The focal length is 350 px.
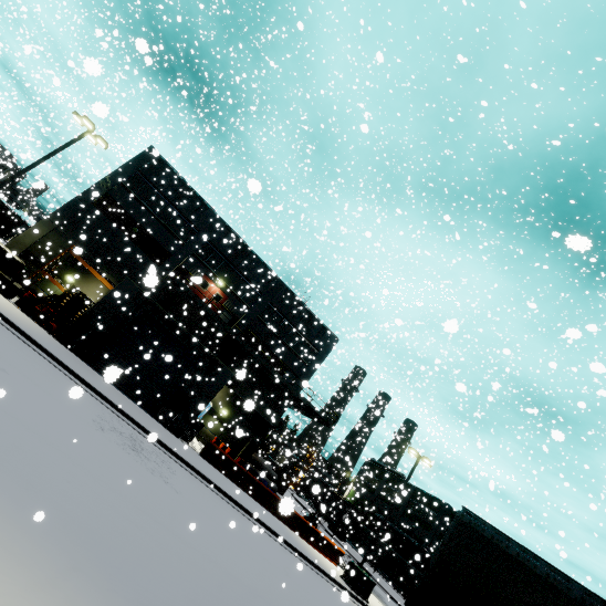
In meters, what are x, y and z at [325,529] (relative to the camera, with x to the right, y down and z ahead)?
(3.22, 31.47, 51.24)

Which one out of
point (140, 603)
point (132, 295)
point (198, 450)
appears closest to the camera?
point (140, 603)

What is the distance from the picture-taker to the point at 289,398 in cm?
3367

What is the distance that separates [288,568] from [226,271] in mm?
22794

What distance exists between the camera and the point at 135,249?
2943 cm

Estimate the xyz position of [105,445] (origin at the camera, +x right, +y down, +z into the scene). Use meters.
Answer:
(-6.39, 4.57, 11.98)

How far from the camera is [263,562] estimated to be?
1408 centimetres

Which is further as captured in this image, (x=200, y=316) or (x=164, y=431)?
(x=200, y=316)

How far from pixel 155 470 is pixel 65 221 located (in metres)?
20.4

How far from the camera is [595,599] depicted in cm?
491

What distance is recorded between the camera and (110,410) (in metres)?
16.5

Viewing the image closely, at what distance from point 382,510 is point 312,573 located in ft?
199

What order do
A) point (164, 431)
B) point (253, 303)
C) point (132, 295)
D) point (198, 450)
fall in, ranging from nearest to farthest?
point (164, 431), point (132, 295), point (198, 450), point (253, 303)

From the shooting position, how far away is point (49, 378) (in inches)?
539

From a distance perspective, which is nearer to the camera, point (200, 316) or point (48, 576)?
point (48, 576)

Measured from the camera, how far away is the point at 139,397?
21.9 m

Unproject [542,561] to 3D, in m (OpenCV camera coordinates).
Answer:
(3.74, 4.01, 5.63)

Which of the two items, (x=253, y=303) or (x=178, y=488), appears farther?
(x=253, y=303)

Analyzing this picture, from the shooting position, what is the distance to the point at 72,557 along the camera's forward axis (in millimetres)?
5988

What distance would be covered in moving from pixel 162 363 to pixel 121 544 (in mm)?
15952

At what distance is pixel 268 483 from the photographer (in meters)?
35.7

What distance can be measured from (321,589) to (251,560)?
664 cm

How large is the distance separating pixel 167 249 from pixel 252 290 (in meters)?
8.19
